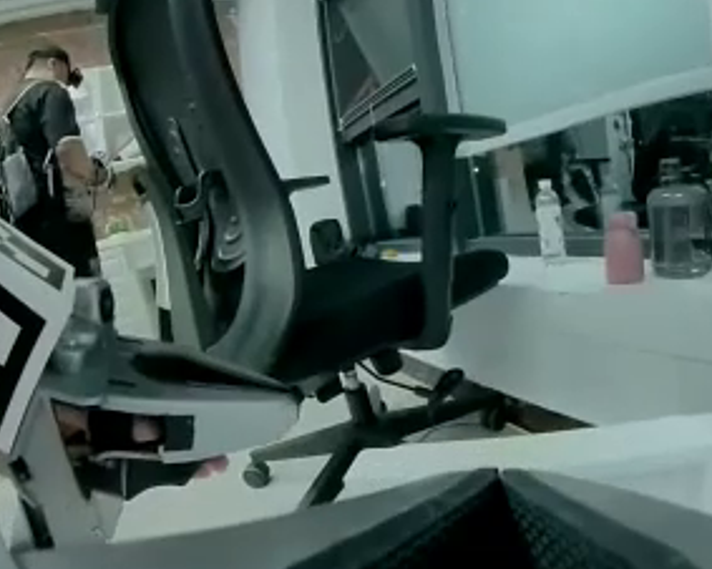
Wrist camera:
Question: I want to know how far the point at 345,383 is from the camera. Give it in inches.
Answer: 30.7 in

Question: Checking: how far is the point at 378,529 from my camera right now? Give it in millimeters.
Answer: 76 mm

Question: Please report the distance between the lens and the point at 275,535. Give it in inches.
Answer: 3.0 in

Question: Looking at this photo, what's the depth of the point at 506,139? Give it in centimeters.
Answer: 106.0 cm

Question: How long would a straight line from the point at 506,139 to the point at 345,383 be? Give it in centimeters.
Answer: 84.9 cm

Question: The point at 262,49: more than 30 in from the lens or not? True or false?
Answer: true

